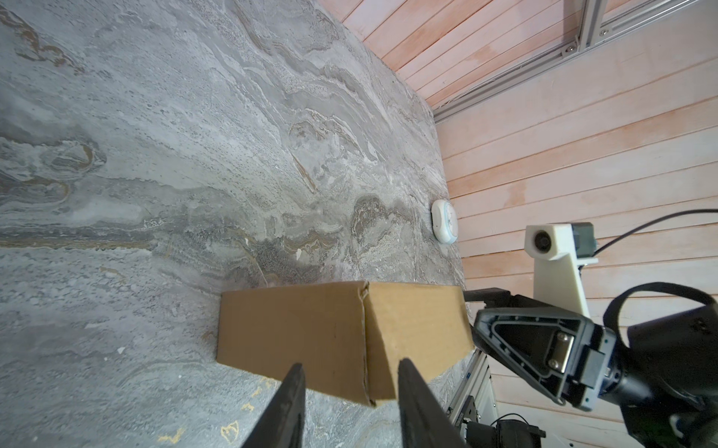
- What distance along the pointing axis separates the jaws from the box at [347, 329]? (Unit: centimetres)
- The approach-axis offset between the TCP and the box at [347, 329] is 2.7cm.
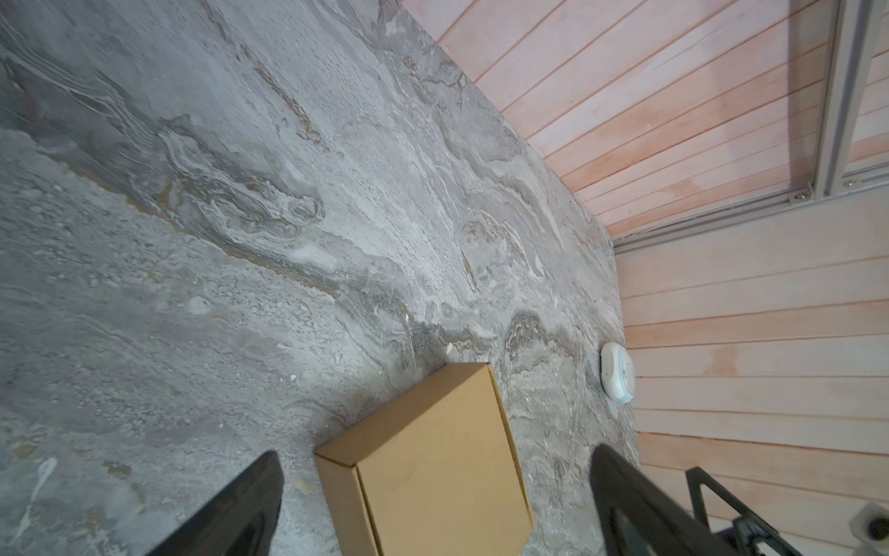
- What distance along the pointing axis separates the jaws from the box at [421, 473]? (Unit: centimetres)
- The approach-axis offset between the TCP and the box at [421, 473] is 7.6cm.
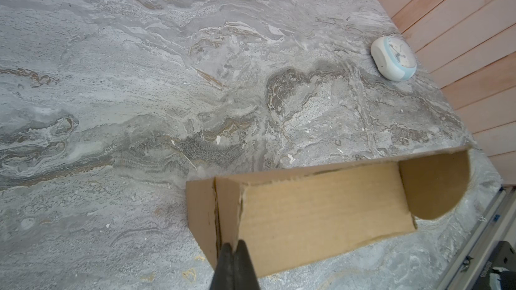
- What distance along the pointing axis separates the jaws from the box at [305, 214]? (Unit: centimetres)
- The approach-axis offset between the TCP and the box at [305, 214] is 3.2cm.
